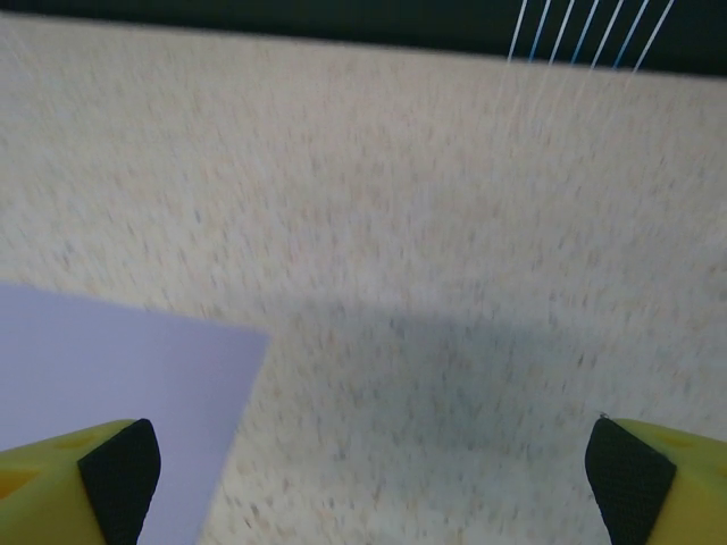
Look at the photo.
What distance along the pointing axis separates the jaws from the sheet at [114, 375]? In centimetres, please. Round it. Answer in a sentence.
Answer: The forward offset of the sheet at [114, 375] from the gripper's fingertips along the approach axis is 11 centimetres.
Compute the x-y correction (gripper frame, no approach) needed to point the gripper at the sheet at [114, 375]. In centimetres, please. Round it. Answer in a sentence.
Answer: Aligning the claw with the sheet at [114, 375] in the tool frame takes 13 centimetres to the left and 7 centimetres down.
